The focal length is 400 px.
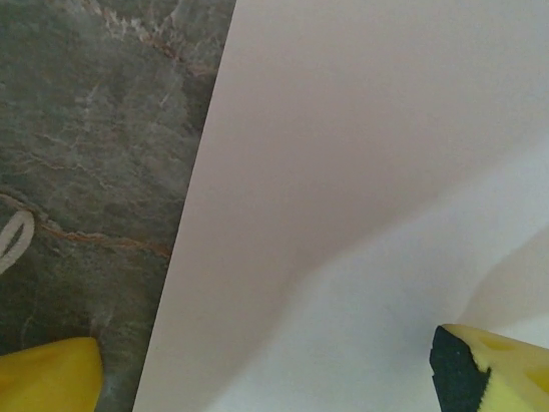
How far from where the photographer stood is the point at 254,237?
9.0cm

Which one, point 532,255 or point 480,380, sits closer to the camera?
point 480,380

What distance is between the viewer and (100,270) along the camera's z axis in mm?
90

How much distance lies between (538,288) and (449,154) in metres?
0.041

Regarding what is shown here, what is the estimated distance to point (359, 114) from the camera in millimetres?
85

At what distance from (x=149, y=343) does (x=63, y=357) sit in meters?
0.021

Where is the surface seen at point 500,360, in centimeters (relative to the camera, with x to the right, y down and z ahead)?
(4.1, 2.8, 7.3)

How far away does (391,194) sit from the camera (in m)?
0.090

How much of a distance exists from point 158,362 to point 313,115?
0.069m

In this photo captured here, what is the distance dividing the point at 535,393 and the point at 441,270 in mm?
35

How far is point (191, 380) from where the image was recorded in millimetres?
98

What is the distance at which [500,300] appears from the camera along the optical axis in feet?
0.319

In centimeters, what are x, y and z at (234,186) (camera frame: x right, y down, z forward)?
(-0.9, -0.4, 8.7)

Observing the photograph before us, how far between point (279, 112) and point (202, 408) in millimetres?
76

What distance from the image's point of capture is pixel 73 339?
86mm

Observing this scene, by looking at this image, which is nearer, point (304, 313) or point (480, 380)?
point (480, 380)

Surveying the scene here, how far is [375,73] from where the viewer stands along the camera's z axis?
84mm

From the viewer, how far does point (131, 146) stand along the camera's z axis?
0.084 meters

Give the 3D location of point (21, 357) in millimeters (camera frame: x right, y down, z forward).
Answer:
(-51, 31, 77)

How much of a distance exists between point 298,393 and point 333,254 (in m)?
0.038
